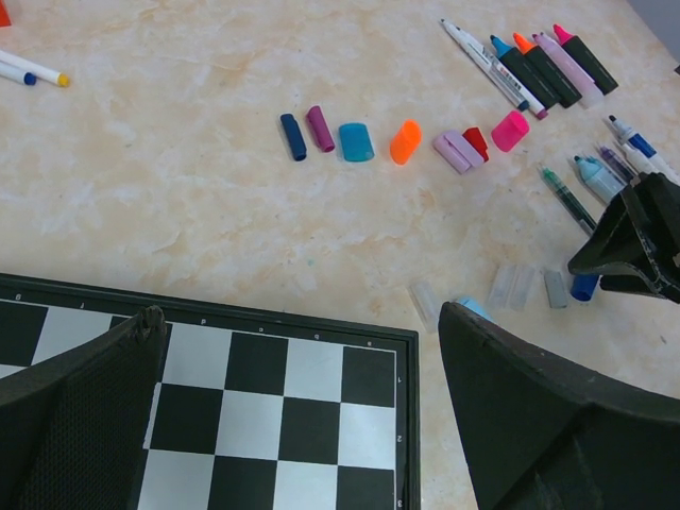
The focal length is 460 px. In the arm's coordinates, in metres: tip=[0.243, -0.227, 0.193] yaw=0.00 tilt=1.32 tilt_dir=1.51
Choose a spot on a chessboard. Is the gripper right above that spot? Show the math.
Chessboard: pixel (283, 430)
Where the gripper would land: (254, 385)
Error right in the image: about 0.018 m
Error up in the image: about -0.025 m
Image right, in the arm's axes = (cos(yaw), sin(yaw)) = (cos(0.00), sin(0.00)) = (1.000, 0.000)
Image up, in the arm's axes = (-sin(yaw), cos(yaw)) = (0.000, 1.000)
Move = error right * image right + error up * image up = 0.018 * (1.000, 0.000) + (-0.025) * (0.000, 1.000) = (0.018, -0.025) m
New position = tip + move = (0.243, -0.227) + (0.018, -0.025) = (0.261, -0.252) m
Distance to move = sqrt(0.018^2 + (-0.025)^2) = 0.031 m
Lined up (within 0.02 m)? 0.031 >= 0.02, so no
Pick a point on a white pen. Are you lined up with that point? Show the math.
White pen: pixel (487, 61)
Where the gripper would land: (254, 385)
Error right in the image: about 0.226 m
Error up in the image: about 0.336 m
Image right, in the arm's axes = (cos(yaw), sin(yaw)) = (cos(0.00), sin(0.00)) = (1.000, 0.000)
Image up, in the arm's axes = (-sin(yaw), cos(yaw)) = (0.000, 1.000)
Move = error right * image right + error up * image up = 0.226 * (1.000, 0.000) + 0.336 * (0.000, 1.000) = (0.226, 0.336) m
New position = tip + move = (0.243, -0.227) + (0.226, 0.336) = (0.469, 0.109) m
Distance to move = sqrt(0.226^2 + 0.336^2) = 0.405 m
Lined up (within 0.02 m)? 0.405 >= 0.02, so no
